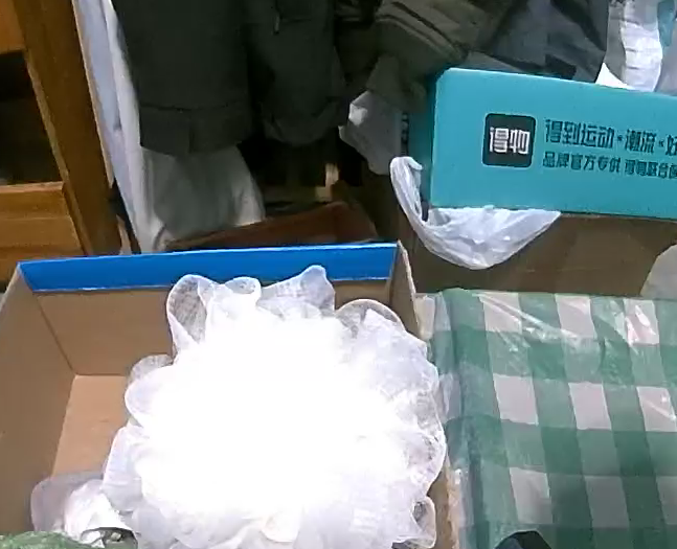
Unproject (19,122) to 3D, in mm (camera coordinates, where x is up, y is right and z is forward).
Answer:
(271, -526, 970)

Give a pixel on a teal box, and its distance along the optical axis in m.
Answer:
(571,147), 0.601 m

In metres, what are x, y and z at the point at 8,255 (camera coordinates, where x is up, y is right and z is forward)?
(0.037, -0.488, 0.871)

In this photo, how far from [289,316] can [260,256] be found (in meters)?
0.077

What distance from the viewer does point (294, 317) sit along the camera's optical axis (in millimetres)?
277

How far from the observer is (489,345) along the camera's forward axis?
1.403ft

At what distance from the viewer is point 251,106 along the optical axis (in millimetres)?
643

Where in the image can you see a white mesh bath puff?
(278, 430)

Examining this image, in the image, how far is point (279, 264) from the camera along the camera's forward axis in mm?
352

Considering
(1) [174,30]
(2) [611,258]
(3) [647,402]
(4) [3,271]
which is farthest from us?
(4) [3,271]

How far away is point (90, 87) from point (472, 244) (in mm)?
480

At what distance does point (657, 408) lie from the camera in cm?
41.7

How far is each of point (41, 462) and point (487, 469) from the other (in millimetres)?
270

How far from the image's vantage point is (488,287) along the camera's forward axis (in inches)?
28.47

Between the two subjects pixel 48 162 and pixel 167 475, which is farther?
pixel 48 162

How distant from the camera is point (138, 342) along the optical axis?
394 mm

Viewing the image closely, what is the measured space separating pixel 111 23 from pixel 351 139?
306 millimetres

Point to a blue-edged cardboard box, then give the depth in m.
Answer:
[6, 440], 0.307 m

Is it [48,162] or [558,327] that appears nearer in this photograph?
[558,327]

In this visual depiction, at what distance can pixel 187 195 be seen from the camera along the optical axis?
32.76 inches
